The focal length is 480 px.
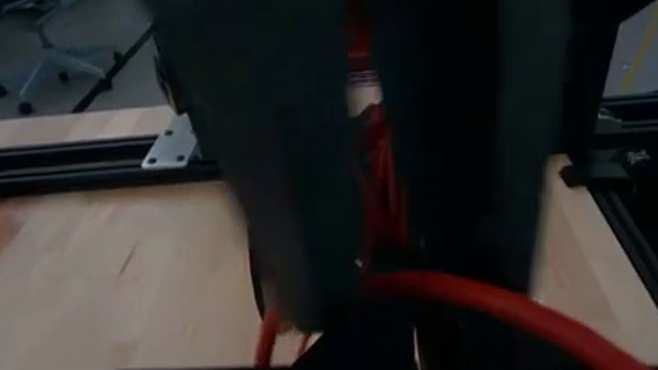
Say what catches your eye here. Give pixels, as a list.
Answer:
- red wire [521, 311]

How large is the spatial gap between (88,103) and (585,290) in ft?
9.065

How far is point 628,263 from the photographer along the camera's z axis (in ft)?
1.169

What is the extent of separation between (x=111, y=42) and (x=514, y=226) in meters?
3.642

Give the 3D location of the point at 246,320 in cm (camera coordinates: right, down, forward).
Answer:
(-6.1, 10.2, 37.1)

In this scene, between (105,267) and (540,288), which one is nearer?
(540,288)

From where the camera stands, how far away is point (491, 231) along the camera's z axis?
0.212ft

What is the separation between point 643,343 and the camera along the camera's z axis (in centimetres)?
30.1

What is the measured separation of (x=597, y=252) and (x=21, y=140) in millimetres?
678

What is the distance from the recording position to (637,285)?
1.108 feet

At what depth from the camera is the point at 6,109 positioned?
267.6 centimetres

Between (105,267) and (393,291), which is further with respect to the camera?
(105,267)

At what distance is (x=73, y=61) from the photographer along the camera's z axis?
2871 mm

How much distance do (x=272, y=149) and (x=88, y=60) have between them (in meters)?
3.422

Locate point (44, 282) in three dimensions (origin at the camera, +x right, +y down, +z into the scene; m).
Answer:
(-0.245, 0.085, 0.438)

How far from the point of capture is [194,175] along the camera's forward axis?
0.520 m

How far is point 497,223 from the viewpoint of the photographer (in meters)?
0.063

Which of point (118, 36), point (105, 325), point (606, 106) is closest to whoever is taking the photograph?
point (105, 325)
